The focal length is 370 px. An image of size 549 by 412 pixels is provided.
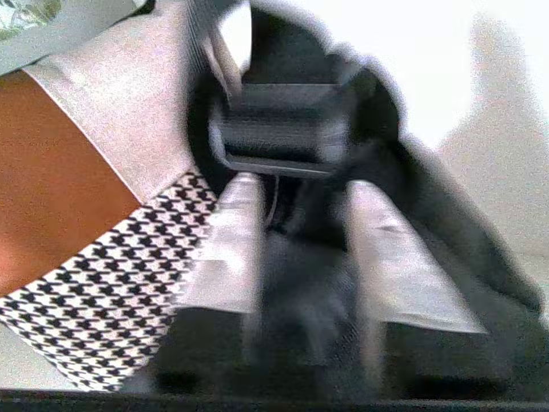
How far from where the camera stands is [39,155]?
1.211 feet

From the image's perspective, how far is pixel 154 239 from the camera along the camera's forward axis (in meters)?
0.429

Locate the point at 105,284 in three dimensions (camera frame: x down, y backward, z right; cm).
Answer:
(8.9, -41.3, -19.2)

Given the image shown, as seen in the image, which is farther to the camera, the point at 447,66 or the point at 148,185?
the point at 148,185

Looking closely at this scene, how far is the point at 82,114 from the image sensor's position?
38.7cm

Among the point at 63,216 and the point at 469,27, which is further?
the point at 63,216

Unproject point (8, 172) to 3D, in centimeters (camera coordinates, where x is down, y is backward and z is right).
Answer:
(-3.3, -35.8, -26.4)

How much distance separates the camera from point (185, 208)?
0.444m

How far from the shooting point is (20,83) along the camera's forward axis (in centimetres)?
36.7

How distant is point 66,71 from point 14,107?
0.064 metres

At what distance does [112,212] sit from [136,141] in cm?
8.4

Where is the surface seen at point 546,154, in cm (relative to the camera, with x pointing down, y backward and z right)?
(-4.1, -29.0, 21.3)

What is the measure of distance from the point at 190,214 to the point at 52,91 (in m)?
0.195

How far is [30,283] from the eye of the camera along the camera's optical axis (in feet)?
1.272

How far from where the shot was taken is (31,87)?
36.9cm

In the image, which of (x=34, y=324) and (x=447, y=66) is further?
(x=34, y=324)

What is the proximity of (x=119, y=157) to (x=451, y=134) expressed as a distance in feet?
1.109

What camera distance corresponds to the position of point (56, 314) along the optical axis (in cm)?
40.4

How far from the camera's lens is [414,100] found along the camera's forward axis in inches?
13.16

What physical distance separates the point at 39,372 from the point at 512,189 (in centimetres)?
59.6

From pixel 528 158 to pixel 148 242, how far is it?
38.5cm
